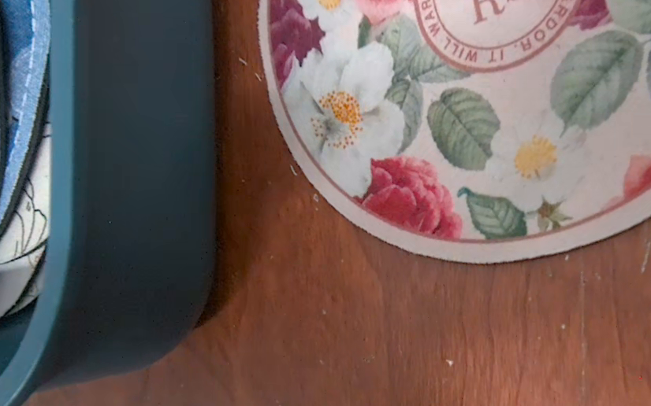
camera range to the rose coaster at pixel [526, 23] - 0.160 m
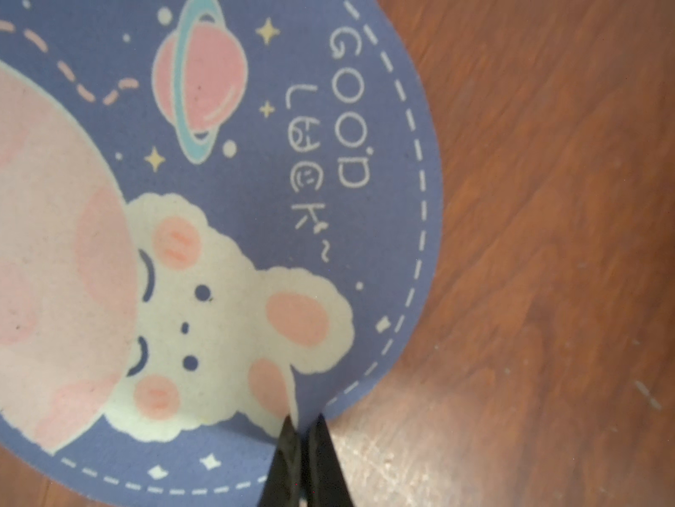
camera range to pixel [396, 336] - 0.093 m
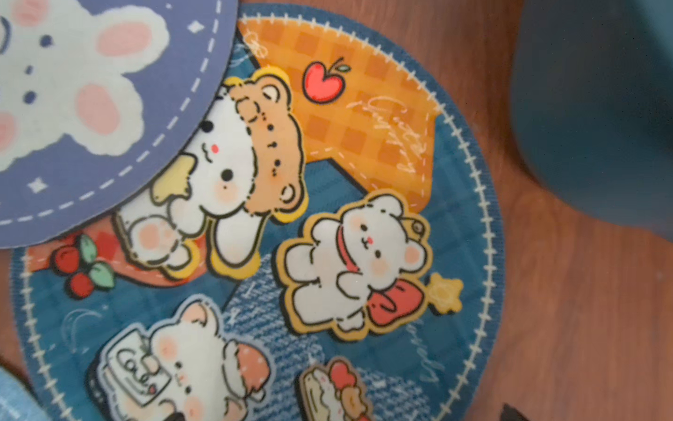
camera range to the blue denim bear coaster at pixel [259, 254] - 0.115 m
